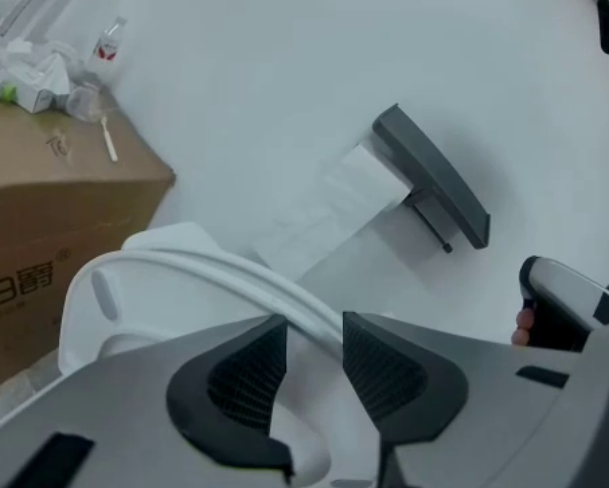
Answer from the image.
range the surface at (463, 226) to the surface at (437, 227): 78 mm
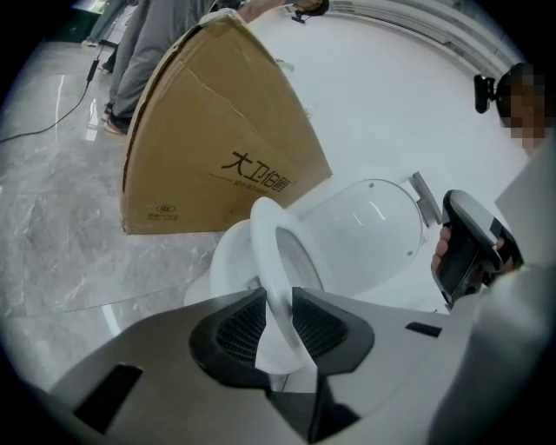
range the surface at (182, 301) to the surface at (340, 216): 627 mm
